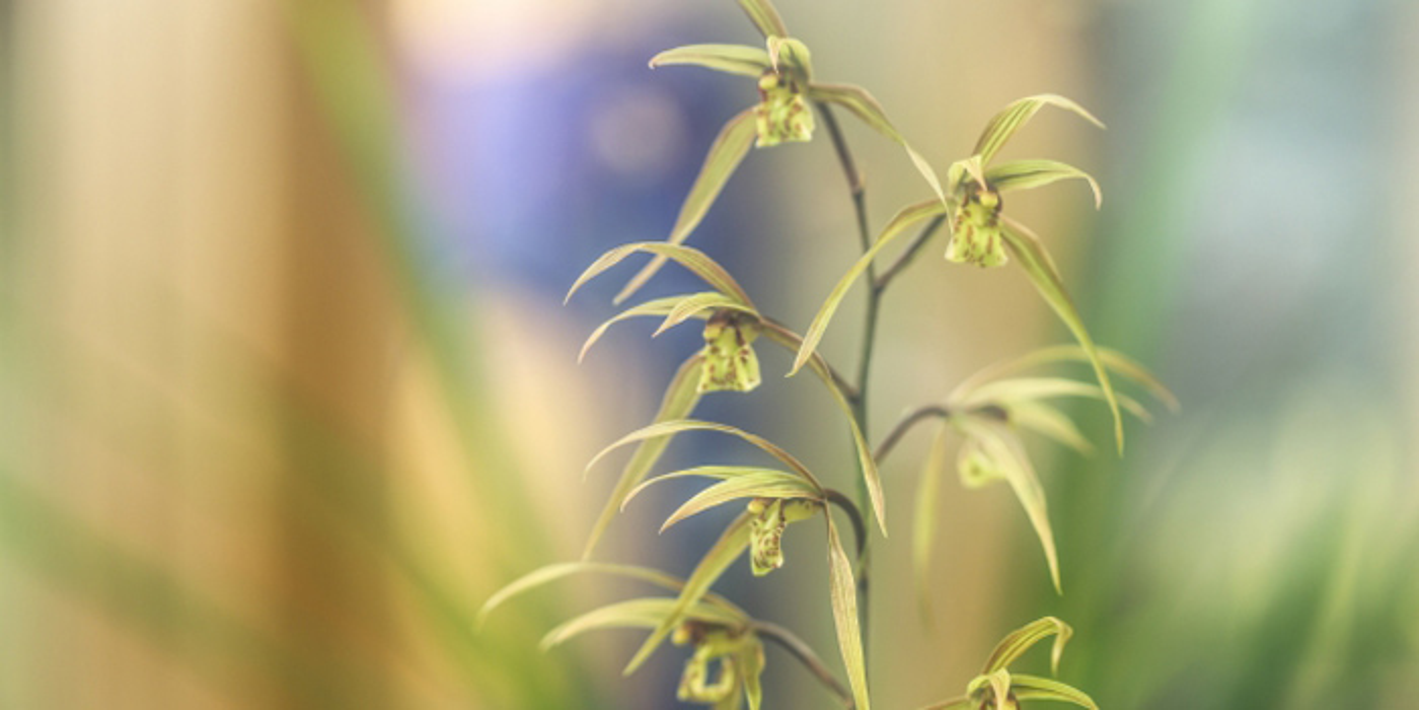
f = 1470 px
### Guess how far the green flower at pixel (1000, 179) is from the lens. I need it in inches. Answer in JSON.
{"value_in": 9.3}

